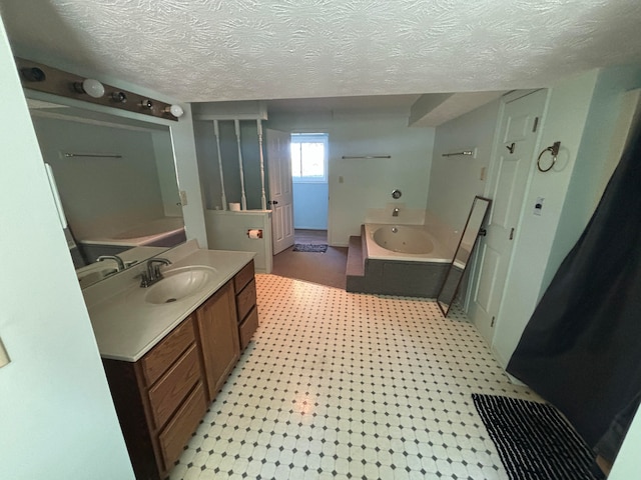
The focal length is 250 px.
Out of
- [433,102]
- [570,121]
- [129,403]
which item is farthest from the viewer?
[433,102]

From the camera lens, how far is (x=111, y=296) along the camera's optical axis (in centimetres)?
137

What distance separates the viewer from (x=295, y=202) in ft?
18.7

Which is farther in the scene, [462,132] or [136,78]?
[462,132]

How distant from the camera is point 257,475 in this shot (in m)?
1.24

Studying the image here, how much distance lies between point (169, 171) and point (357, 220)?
123 inches

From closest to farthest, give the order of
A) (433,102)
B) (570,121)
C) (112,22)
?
(112,22) < (570,121) < (433,102)

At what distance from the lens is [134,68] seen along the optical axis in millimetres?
1261

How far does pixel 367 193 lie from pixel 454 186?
4.98 feet

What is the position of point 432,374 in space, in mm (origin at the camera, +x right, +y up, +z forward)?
(814, -982, 1836)

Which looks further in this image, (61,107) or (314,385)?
(314,385)

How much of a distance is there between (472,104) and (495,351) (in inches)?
86.4

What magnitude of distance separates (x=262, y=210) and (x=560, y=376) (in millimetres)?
3119

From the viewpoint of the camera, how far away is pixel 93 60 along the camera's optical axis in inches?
46.0

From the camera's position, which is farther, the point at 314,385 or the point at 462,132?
the point at 462,132

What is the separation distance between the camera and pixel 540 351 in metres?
1.54

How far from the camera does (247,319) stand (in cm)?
199

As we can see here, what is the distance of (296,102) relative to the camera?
3.40 meters

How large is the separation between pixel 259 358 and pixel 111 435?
4.02 ft

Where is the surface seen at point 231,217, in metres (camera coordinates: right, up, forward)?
(-1.17, 0.30, 3.34)

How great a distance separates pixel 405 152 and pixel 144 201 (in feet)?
11.9

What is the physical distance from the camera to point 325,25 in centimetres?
87

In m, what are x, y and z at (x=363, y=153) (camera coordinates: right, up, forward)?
(0.70, 1.42, 4.12)
